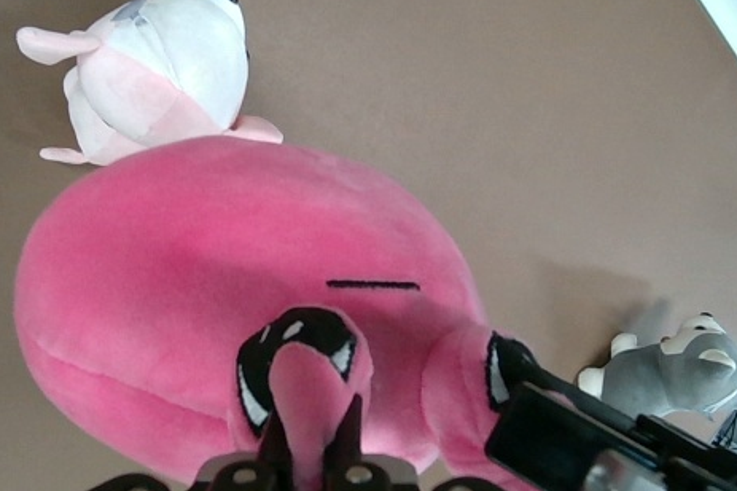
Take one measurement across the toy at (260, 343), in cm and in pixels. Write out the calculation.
Actual size: about 15.1 cm
Edge pixels: (31, 372), (484, 316)
Apparent size = sqrt((484 - 31)^2 + (372 - 316)^2) = 456 px
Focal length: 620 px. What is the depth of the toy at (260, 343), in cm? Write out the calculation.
Distance from the camera = focal length * actual size / apparent size = 620 * 15.1 / 456 = 20.5 cm
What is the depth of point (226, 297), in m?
0.196
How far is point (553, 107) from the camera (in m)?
0.707
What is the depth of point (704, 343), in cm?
79.3
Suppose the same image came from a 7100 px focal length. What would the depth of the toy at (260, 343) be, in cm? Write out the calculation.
Distance from the camera = focal length * actual size / apparent size = 7100 * 15.1 / 456 = 235.1 cm
